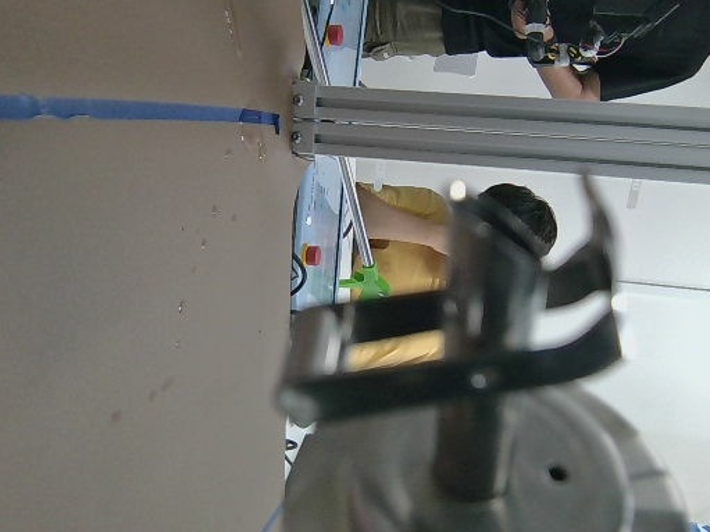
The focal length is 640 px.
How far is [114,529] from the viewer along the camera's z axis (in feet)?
1.246

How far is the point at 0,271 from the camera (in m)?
0.275

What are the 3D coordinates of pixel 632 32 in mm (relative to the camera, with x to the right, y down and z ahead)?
(512, -431, 1155)

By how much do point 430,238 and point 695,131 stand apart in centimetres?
99.4

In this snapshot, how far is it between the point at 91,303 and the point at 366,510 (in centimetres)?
21.8

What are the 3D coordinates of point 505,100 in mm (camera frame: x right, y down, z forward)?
(127, -140, 536)

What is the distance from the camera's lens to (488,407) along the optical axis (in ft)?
0.539

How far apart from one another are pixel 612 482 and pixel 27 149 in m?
0.261

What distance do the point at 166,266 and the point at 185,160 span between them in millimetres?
69

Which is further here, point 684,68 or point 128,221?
point 684,68

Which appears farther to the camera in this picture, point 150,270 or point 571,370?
point 150,270

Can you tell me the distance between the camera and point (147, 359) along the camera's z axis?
0.398 metres

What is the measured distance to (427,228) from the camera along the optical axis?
1486mm

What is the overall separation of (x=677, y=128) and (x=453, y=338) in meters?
0.432

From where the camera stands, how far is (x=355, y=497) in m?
0.179

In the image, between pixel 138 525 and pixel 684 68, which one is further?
pixel 684 68

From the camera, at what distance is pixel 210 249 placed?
0.466 m

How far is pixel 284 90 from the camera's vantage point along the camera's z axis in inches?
22.27

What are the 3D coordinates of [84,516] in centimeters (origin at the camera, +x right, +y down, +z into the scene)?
(-14.3, 13.3, 35.0)

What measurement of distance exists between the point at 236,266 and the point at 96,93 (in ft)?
0.697

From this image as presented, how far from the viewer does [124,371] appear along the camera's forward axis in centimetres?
37.4

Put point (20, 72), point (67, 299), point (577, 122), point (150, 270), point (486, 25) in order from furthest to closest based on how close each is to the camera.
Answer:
point (486, 25), point (577, 122), point (150, 270), point (67, 299), point (20, 72)

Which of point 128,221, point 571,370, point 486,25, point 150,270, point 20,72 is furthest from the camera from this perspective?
point 486,25
